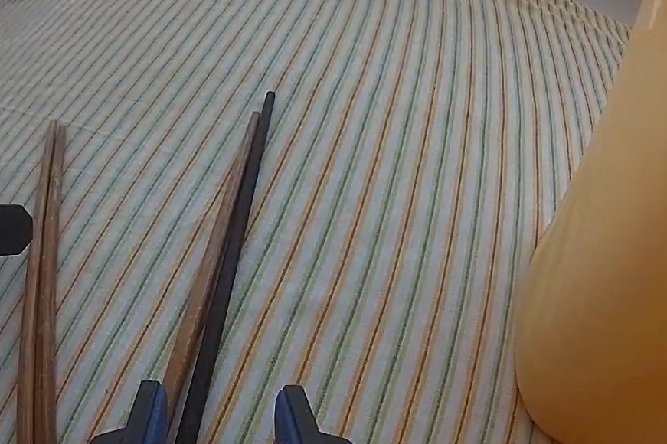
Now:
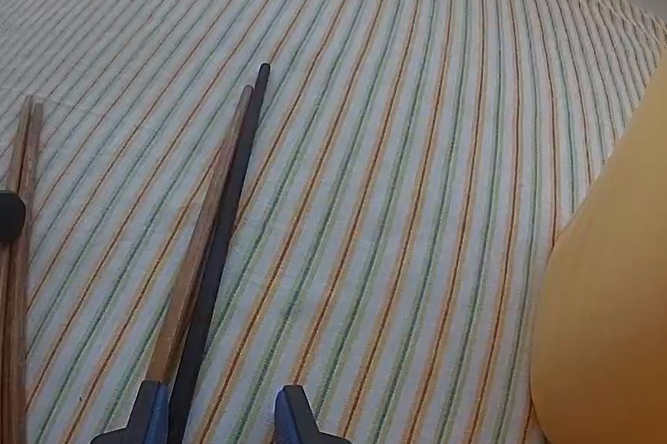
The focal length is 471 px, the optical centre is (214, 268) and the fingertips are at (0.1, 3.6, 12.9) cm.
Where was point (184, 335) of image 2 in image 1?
[201, 334]
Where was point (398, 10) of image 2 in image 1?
[393, 37]
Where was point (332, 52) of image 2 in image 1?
[332, 79]
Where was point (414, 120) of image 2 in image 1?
[407, 138]
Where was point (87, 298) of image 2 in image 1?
[112, 302]
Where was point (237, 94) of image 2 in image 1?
[245, 119]
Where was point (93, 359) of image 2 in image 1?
[119, 355]
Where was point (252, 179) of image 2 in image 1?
[260, 196]
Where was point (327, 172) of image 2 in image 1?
[327, 188]
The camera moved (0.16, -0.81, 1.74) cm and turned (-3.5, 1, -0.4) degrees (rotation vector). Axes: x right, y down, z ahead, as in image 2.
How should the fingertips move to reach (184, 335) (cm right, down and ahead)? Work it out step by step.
In image 1: (201, 334)
Lens distortion: small
Corrected for the turn = (201, 334) rotated by (3.5, -1, 0.4) degrees = (193, 305)
Disparity in y = 305 - 335 = -30 px
Pixels from centre = 305 - 268 = 37 px
Depth = (focal length * move down - pixels from centre * move ahead) / disparity = (471 * (-0.81) - 37 * 1.74) / (-30) = (-381.51 - 64.38) / (-30) = -445.89 / (-30) = 14.9 cm
Right of the camera = (x - centre x) * depth / focal length = (184 - 214) * 14.9 / 471 = -0.9 cm
Down from the camera = (y - centre y) * depth / focal length = (335 - 268) * 14.9 / 471 = 2.1 cm
Offset = (right, down, depth) - fingertips = (-0.9, 2.1, 14.9) - (0.1, 3.6, 12.9) = (-1.0, -1.5, 2.0) cm
Between the fingers? no
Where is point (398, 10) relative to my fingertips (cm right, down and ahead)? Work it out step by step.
In image 1: (393, 37)
Lens distortion: too large to triangulate
Depth by eye ~ 20.3 cm
Right of the camera ~ 9.5 cm
Down from the camera ~ -13.3 cm
Offset = (right, down, depth) - fingertips = (9.5, -13.3, 20.3) - (0.1, 3.6, 12.9) = (9.4, -16.9, 7.4) cm
Between the fingers? no
